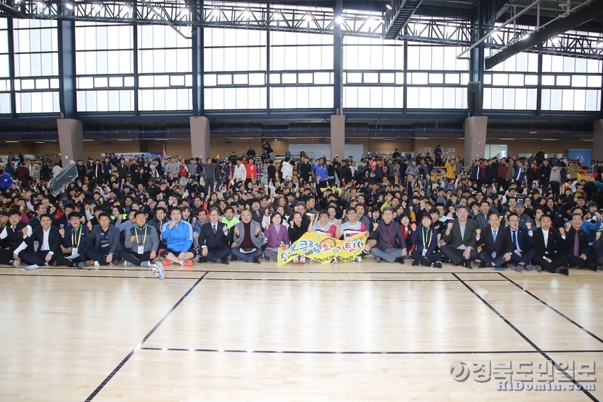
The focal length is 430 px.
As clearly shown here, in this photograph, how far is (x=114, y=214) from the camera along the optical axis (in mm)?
12172

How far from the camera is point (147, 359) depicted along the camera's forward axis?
5.46 metres

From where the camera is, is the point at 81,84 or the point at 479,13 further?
the point at 81,84

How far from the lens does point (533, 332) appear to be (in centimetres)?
630

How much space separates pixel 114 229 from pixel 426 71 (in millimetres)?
23016

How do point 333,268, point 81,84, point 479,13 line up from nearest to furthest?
point 333,268 → point 479,13 → point 81,84

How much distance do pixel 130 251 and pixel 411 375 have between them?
7.45 m

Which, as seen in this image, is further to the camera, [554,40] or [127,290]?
[554,40]

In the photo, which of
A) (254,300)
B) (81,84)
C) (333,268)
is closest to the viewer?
(254,300)

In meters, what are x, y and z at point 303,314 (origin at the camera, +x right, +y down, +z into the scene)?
(0.04, 1.84, 7.06)

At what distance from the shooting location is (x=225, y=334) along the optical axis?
6219 mm

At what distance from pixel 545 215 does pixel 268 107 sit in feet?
65.9

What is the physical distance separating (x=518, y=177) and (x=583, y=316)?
15.3m

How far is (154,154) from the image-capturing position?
92.1 ft

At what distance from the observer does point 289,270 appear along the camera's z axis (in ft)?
32.2

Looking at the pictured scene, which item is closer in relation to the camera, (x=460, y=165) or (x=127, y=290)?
(x=127, y=290)

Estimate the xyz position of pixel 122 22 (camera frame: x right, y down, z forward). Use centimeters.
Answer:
(-886, -882, 2119)

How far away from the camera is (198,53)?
2680 cm

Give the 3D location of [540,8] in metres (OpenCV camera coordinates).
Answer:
(13.28, -10.65, 24.00)

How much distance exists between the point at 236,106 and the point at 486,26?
1501 centimetres

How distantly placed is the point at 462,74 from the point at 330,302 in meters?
24.4

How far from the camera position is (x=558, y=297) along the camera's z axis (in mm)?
7899

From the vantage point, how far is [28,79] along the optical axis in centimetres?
2772
